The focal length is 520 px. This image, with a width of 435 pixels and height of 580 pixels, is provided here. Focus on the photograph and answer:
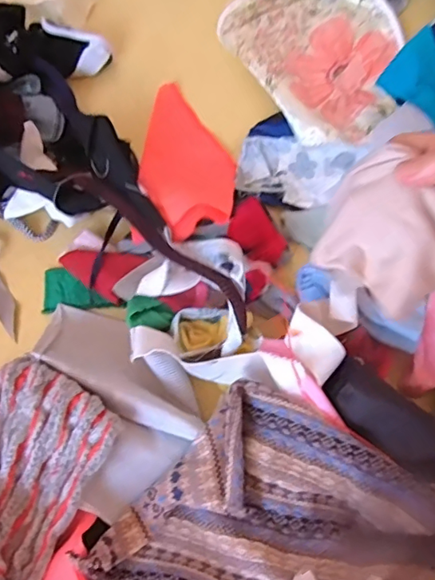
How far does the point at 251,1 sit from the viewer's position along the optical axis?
0.706 m

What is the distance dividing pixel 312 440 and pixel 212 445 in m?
0.098

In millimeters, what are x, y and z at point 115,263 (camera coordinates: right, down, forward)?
(-117, -29, 597)

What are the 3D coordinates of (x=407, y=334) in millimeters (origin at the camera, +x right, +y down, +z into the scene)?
(196, 46, 526)

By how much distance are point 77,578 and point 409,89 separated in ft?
1.985

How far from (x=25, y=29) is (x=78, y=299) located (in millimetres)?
350

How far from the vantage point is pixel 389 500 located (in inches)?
18.66

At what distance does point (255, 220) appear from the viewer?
1.928 ft

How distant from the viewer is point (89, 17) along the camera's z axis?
0.724 m

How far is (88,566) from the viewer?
1.448ft

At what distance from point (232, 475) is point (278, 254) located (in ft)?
0.826

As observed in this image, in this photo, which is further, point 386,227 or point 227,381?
point 227,381

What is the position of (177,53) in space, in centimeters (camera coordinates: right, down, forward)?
(-5.3, -31.6, 71.1)

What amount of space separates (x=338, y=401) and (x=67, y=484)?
0.275 m

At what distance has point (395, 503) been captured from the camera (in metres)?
0.472

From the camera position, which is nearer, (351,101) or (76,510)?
(76,510)

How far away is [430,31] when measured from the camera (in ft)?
1.908

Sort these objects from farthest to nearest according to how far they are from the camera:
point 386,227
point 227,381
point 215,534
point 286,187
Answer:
point 286,187 → point 227,381 → point 215,534 → point 386,227

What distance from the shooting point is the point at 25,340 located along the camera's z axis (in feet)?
1.999

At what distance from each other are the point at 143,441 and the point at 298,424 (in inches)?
6.45

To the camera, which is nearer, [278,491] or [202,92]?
[278,491]

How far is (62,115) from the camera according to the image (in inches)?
25.55

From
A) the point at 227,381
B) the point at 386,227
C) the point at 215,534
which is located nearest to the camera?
the point at 386,227
